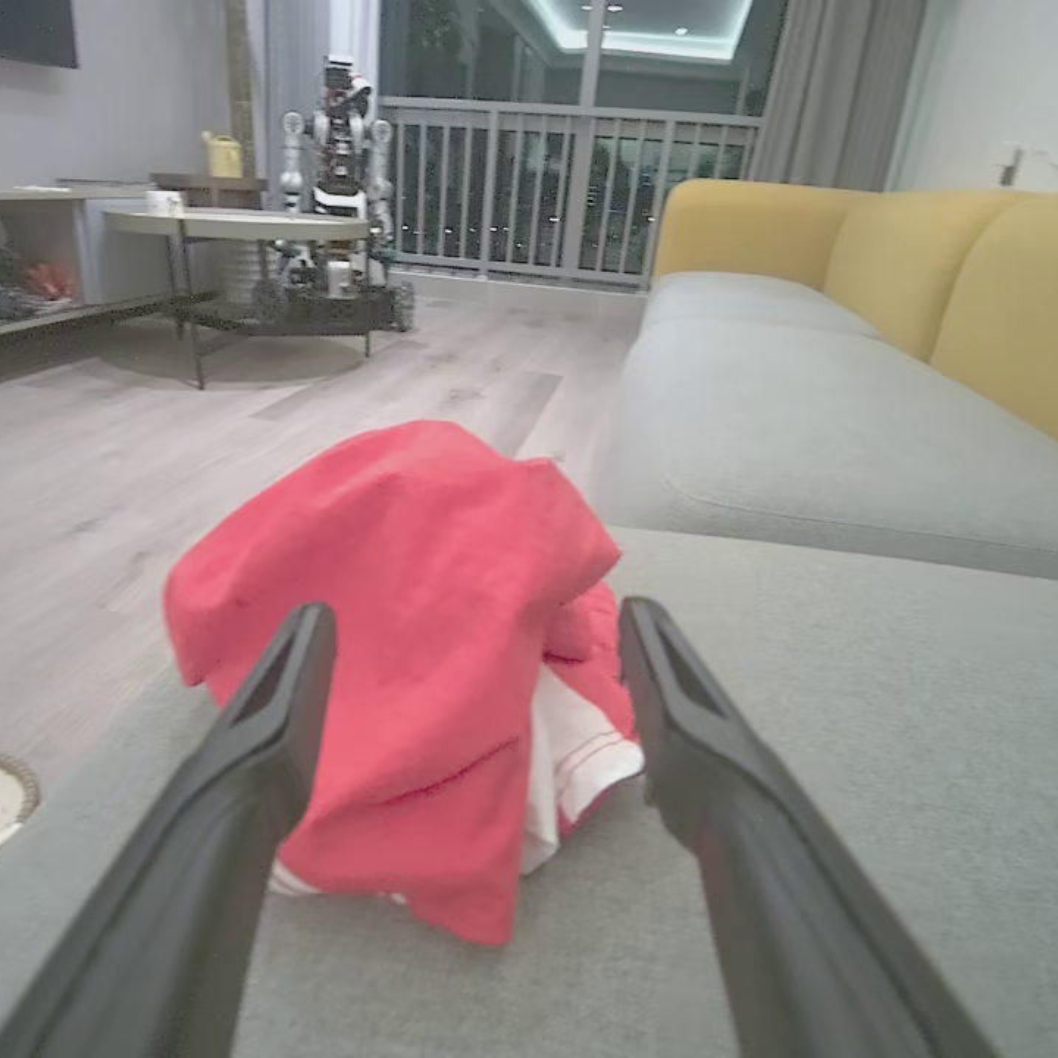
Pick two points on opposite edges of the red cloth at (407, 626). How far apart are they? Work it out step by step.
Physical size ≈ 15.6 cm
Opposite edges: (317, 456), (521, 841)
Size in the image = √((521 - 317)² + (841 - 456)²) = 436 px
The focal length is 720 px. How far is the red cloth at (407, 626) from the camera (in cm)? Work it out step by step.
Depth = focal length · physical size / size in the image = 720 · 15.6 / 436 = 25.8 cm
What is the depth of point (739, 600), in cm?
42.8
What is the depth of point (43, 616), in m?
1.056
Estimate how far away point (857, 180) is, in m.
3.191
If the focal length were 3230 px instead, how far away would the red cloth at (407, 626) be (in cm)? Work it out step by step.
Depth = focal length · physical size / size in the image = 3230 · 15.6 / 436 = 115.6 cm
